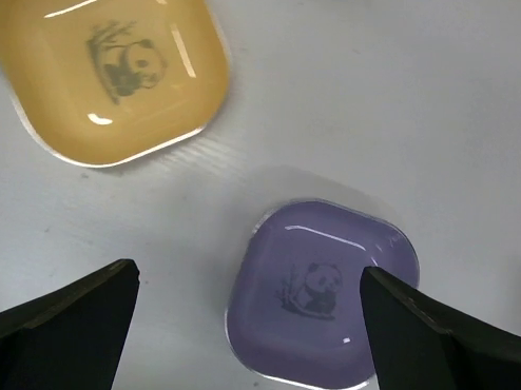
What about the yellow dish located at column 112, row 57, within 14 centimetres of the jaw tips?
a) Yes
b) No
b
What about the plate located at column 295, row 322, within 10 centimetres of the jaw tips?
a) Yes
b) No
b
